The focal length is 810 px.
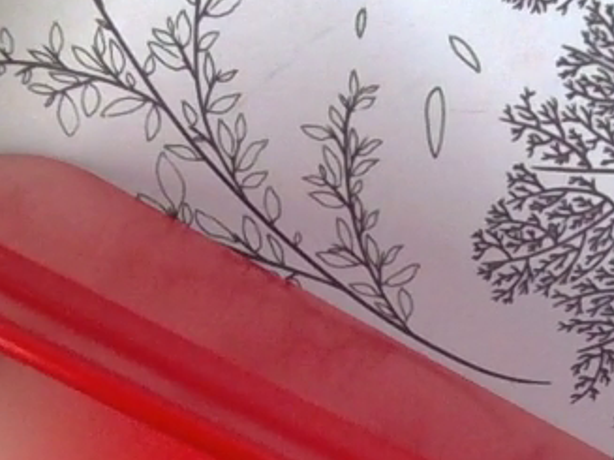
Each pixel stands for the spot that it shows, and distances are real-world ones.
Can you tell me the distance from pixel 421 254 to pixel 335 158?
0.059 feet

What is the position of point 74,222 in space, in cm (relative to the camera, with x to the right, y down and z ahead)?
(-2.3, -0.1, 8.2)

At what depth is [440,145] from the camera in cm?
11.1

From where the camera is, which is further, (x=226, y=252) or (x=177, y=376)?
(x=226, y=252)

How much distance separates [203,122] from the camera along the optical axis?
0.109 metres

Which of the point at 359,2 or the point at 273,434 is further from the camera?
the point at 359,2

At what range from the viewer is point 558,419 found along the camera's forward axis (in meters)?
0.117

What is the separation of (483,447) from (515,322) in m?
0.036

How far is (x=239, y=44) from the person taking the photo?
0.354 ft

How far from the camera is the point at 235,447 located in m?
0.060

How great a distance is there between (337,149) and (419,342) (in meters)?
0.030

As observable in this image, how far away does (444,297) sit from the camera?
0.113 metres

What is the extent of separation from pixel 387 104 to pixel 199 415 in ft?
0.203

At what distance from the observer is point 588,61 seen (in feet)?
0.363

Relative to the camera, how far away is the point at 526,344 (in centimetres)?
11.5

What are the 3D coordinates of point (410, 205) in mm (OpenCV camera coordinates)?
(14, -3, 112)

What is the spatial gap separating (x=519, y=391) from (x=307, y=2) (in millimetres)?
62

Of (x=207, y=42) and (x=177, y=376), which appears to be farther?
(x=207, y=42)

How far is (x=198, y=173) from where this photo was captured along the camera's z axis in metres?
0.110

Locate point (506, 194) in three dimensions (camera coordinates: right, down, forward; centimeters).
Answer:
(2.8, -0.5, 11.2)

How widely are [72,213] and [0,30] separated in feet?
0.116
